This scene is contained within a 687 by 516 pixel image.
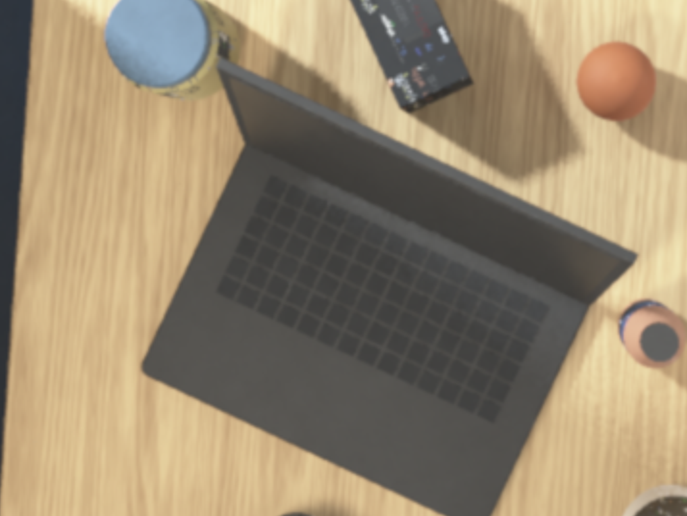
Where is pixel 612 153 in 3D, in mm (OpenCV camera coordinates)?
(231, -90, 1095)

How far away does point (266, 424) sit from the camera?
113.7 centimetres

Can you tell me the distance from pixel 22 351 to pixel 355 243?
305 millimetres

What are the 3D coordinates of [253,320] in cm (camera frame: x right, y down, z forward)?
(-7.6, 5.3, 113.4)

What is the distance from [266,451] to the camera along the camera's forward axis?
1.15 metres

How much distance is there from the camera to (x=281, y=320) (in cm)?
113.0

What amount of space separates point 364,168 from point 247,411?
0.26 meters

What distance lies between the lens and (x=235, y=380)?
113.9 cm

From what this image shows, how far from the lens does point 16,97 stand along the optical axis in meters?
1.34

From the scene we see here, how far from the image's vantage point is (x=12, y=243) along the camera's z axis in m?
1.37

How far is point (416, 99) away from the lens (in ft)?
3.41

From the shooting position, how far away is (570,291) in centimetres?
107.2

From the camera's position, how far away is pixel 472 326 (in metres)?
1.11

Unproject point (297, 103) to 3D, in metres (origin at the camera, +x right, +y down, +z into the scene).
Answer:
(-0.032, -0.110, 0.925)
